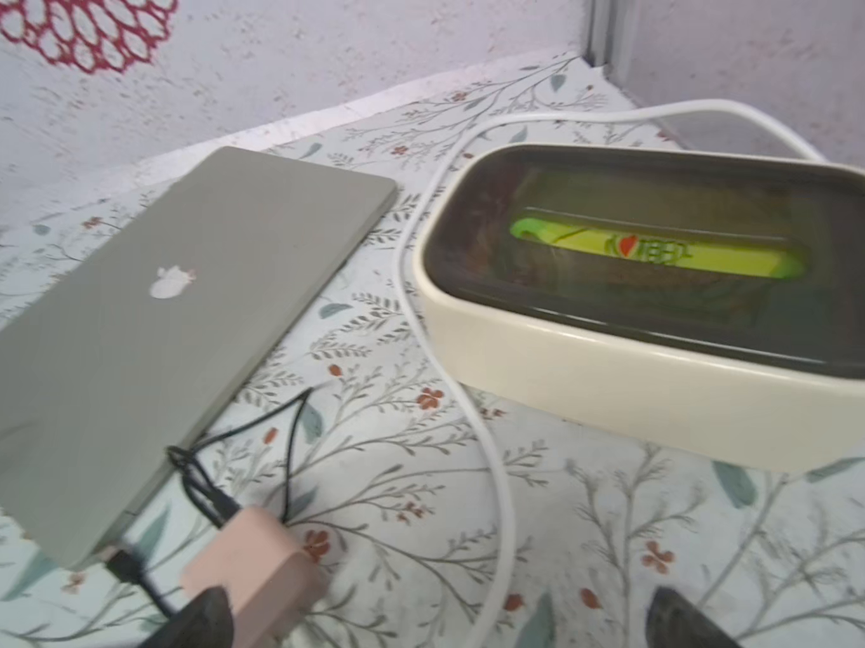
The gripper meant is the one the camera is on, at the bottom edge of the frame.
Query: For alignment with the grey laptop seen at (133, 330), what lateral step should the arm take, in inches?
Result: 8.4in left.
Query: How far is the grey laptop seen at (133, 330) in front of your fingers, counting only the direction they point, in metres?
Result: ~0.208m.
